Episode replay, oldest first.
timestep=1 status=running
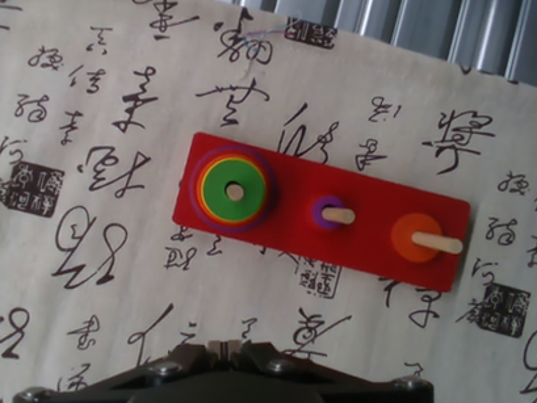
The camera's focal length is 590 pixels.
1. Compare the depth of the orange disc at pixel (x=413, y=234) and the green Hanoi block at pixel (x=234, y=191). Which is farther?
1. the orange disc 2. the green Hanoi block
1.
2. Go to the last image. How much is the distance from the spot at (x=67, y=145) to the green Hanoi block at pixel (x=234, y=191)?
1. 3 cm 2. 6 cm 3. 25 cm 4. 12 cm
4.
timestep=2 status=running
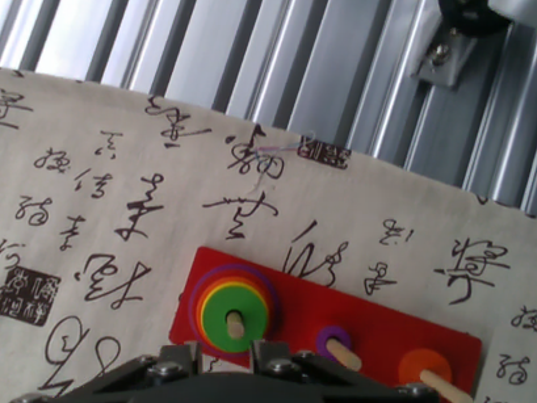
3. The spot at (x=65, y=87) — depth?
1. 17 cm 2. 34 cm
2.
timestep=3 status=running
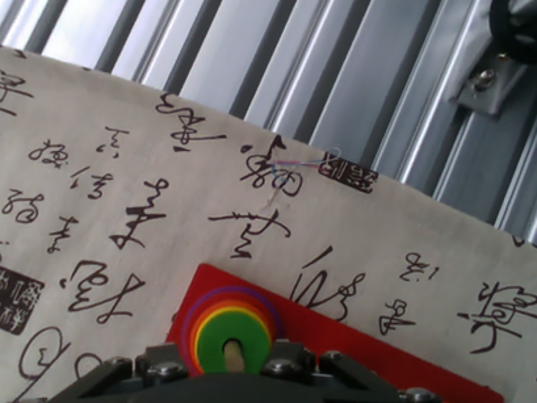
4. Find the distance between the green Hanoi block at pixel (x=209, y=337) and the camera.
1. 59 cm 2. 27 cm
2.
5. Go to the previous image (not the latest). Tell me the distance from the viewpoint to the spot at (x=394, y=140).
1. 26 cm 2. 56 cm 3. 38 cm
3.
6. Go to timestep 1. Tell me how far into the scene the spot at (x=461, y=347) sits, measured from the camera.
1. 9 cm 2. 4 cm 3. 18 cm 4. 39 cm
4.
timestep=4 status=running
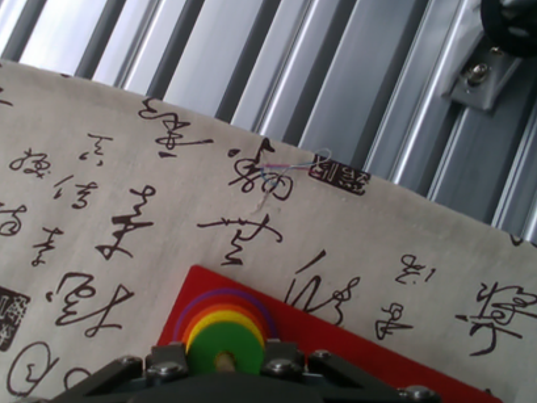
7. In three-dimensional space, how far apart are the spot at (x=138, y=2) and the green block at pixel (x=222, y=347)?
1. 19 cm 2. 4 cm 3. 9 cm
1.
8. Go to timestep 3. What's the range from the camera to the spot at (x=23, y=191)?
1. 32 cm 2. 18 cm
1.
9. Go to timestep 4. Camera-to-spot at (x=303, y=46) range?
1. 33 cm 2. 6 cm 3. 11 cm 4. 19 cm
1.
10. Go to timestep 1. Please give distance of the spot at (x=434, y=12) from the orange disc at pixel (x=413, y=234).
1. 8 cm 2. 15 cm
2.
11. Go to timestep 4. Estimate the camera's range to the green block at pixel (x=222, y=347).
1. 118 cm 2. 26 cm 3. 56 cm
2.
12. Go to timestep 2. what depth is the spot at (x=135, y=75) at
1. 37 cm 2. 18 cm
1.
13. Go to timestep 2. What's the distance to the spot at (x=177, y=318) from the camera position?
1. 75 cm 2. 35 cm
2.
